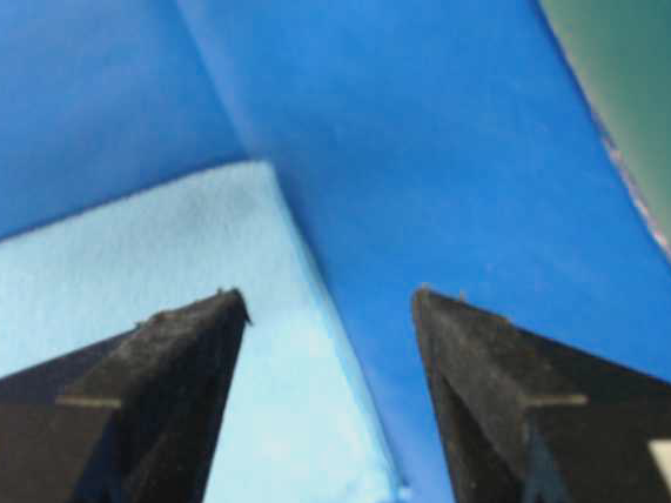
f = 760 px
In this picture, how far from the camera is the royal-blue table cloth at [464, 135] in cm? about 31.3 centimetres
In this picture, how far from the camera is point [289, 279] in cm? about 28.7 centimetres
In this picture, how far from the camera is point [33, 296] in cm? about 27.1 centimetres
